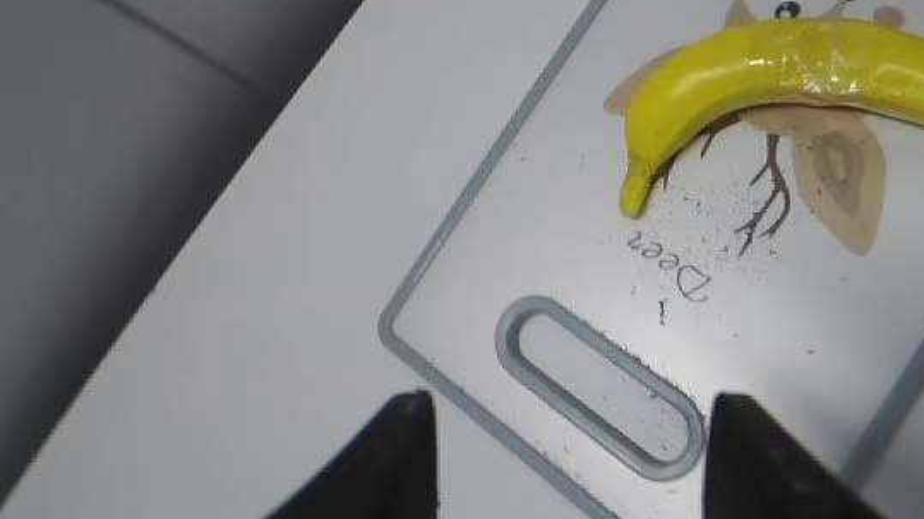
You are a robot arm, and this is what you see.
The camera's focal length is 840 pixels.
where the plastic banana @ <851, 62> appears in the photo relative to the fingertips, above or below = Above.
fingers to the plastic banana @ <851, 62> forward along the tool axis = 0.248 meters.
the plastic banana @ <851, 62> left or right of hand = Right.
